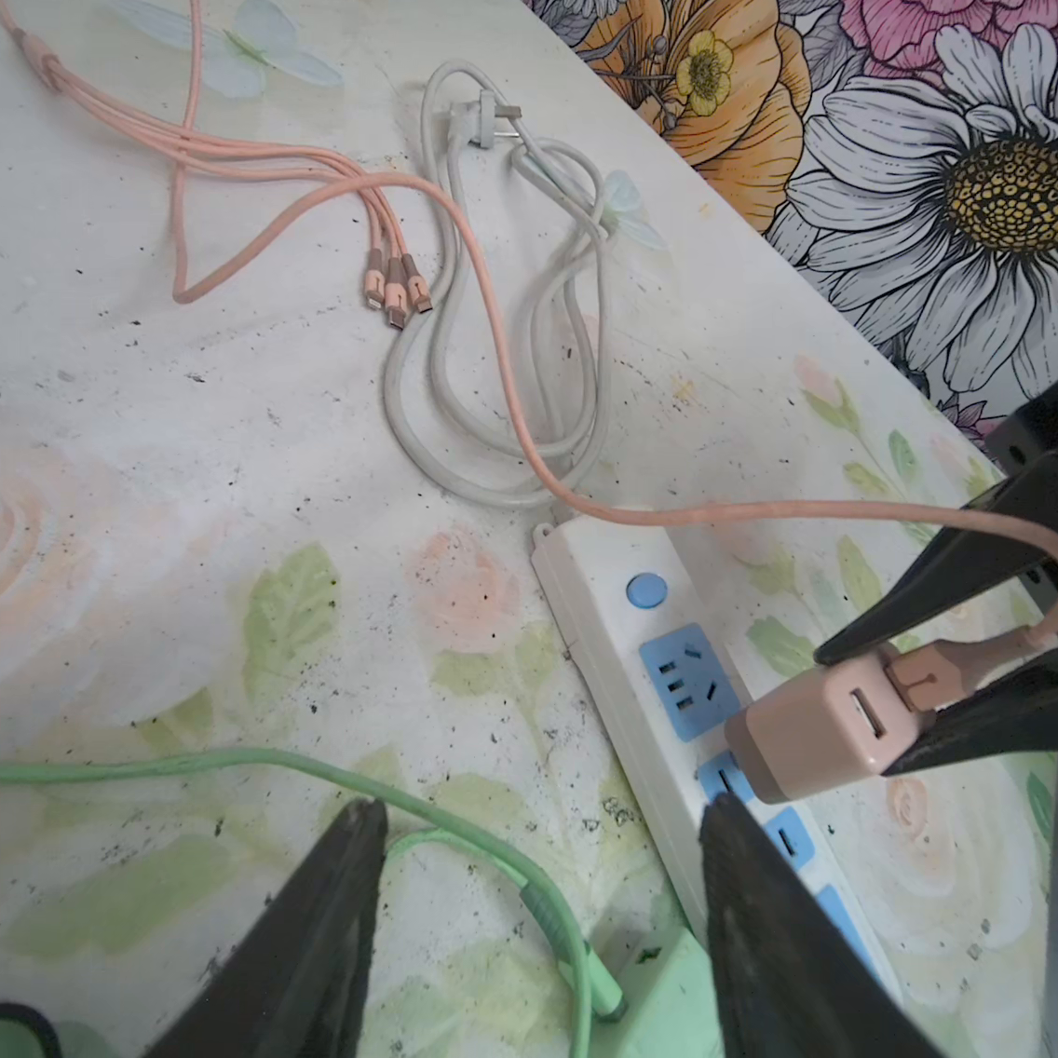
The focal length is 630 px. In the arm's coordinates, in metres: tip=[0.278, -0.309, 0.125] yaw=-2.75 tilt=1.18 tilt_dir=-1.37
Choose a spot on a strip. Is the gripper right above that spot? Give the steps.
Strip: at (603, 558)
Spot straight below the gripper: (369, 924)
Error right in the picture ≈ 0.065 m
Error up in the picture ≈ 0.110 m
Picture right, in the arm's axes = (cos(yaw), sin(yaw)) = (cos(-2.75), sin(-2.75)) = (-0.924, -0.382)
Picture up, in the arm's axes = (-sin(yaw), cos(yaw)) = (0.382, -0.924)
Move = error right × picture right + error up × picture up = 0.065 × (-0.924, -0.382) + 0.110 × (0.382, -0.924) = (-0.018, -0.126) m
Goal = tip + move = (0.278, -0.309) + (-0.018, -0.126) = (0.260, -0.435) m
Distance to move = √((-0.018)² + (-0.126)²) = 0.127 m
Lined up (within 0.02 m)? 0.127 ≥ 0.02, so no
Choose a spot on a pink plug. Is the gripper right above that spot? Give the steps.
Pink plug: at (813, 723)
Spot straight below the gripper: (369, 924)
Error right in the picture ≈ 0.099 m
Error up in the picture ≈ 0.040 m
Picture right, in the arm's axes = (cos(yaw), sin(yaw)) = (cos(-2.75), sin(-2.75)) = (-0.924, -0.382)
Picture up, in the arm's axes = (-sin(yaw), cos(yaw)) = (0.382, -0.924)
Move = error right × picture right + error up × picture up = 0.099 × (-0.924, -0.382) + 0.040 × (0.382, -0.924) = (-0.076, -0.075) m
Goal = tip + move = (0.278, -0.309) + (-0.076, -0.075) = (0.202, -0.384) m
Distance to move = √((-0.076)² + (-0.075)²) = 0.107 m
Lined up (within 0.02 m)? 0.107 ≥ 0.02, so no
